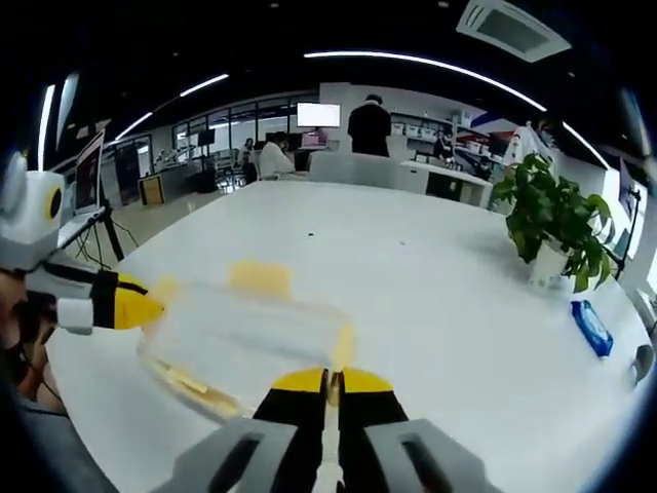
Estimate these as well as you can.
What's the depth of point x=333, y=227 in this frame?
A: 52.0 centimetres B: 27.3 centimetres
A
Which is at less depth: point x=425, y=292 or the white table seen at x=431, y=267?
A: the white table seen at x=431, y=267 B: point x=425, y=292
B
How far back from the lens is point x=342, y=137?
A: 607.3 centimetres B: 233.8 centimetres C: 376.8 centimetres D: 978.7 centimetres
C
